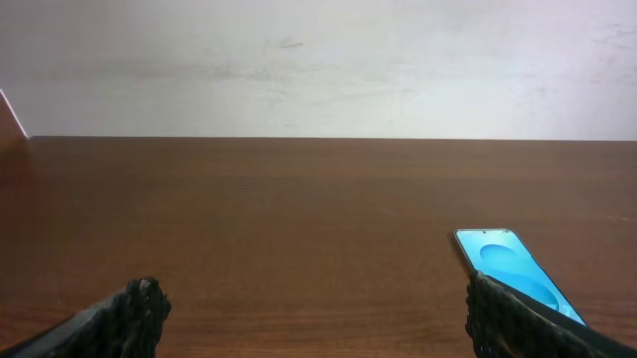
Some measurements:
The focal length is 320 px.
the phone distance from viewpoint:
338 mm.
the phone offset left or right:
189 mm to the right.
